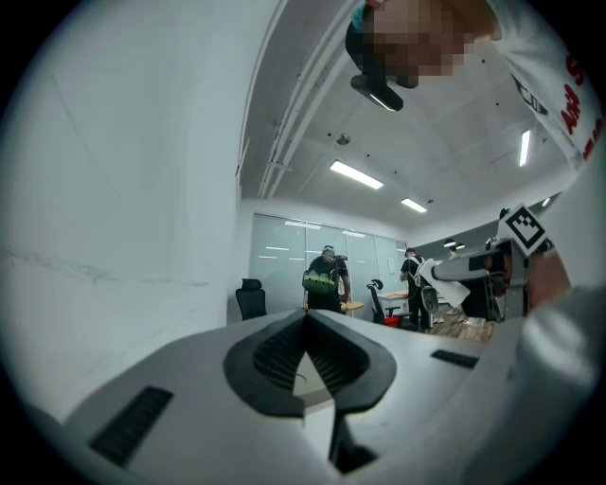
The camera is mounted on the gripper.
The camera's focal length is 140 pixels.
**Question:** Tell me the distance from the viewpoint to the spot at pixel 346,165. Report lengths in feet. No need to be exact. Reply in plain English.
**Answer:** I'd estimate 7 ft.

**Question:** Tell me the distance from the viewpoint to the spot at pixel 279,308. Report lengths in feet. No need to be exact. Reply in plain English.
**Answer:** I'd estimate 8 ft.

**Question:** Tell me the distance from the viewpoint to the spot at pixel 324,111. Report lengths in feet. No need to be exact. Reply in plain English.
**Answer:** I'd estimate 6 ft.

**Question:** Tell me the distance from the viewpoint to the spot at pixel 416,297. Report lengths in feet. No need to be exact. Reply in plain English.
**Answer:** I'd estimate 6 ft.

**Question:** Tell me the distance from the viewpoint to the spot at pixel 278,251. Report lengths in feet. No need to be exact. Reply in plain English.
**Answer:** I'd estimate 8 ft.

**Question:** Tell me the distance from the viewpoint to the spot at pixel 259,137. Report lengths in feet. No need to be exact. Reply in plain English.
**Answer:** I'd estimate 7 ft.

